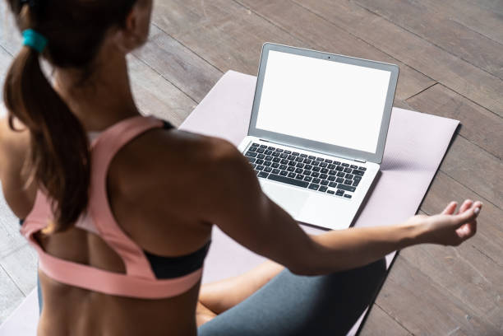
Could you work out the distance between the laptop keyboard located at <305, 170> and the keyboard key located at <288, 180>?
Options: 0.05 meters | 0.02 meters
0.05 meters
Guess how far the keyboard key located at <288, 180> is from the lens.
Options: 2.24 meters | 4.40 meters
2.24 meters
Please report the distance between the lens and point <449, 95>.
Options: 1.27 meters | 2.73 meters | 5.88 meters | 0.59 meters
2.73 meters
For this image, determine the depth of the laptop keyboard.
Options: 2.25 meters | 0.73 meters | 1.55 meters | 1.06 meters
2.25 meters
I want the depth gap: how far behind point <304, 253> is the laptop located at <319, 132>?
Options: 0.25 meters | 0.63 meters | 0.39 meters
0.63 meters
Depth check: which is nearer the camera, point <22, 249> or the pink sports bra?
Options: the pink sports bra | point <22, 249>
the pink sports bra
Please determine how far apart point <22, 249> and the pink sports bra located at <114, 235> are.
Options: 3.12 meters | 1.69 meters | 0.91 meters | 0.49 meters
0.91 meters
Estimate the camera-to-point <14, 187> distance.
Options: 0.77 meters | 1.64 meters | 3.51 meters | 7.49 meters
1.64 meters
